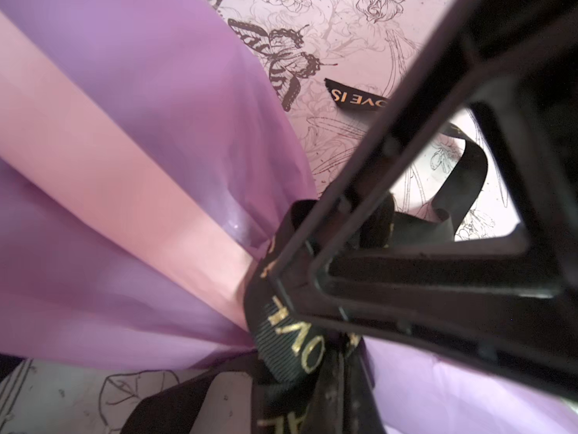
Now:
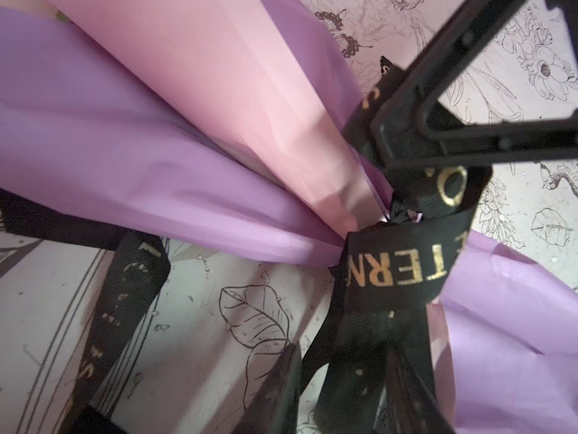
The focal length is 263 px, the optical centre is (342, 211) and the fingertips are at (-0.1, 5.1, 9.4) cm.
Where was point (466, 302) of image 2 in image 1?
[401, 425]
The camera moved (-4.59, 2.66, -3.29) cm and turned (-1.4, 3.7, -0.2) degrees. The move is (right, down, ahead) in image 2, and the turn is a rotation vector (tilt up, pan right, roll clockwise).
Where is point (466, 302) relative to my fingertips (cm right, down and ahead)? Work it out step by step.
Same point in image 1: (401, 425)
Lens distortion: small
Corrected for the turn = (401, 425) rotated by (1.4, -3.7, 0.2) degrees = (382, 412)
Disparity in y = 412 − 302 = 110 px
Pixels from centre = 412 − 211 = 201 px
Depth = (focal length × move down − pixels from centre × move ahead) ÷ disparity = (263 × 2.66 − 201 × (-3.29)) ÷ 110 = (699.58 − (-661.29)) ÷ 110 = 1360.87 ÷ 110 = 12.4 cm
Right of the camera ≈ 5.9 cm
Down from the camera ≈ 4.0 cm
Offset = (right, down, depth) − fingertips = (5.9, 4.0, 12.4) − (-0.1, 5.1, 9.4) = (6.0, -1.1, 3.0) cm
Between the fingers? no
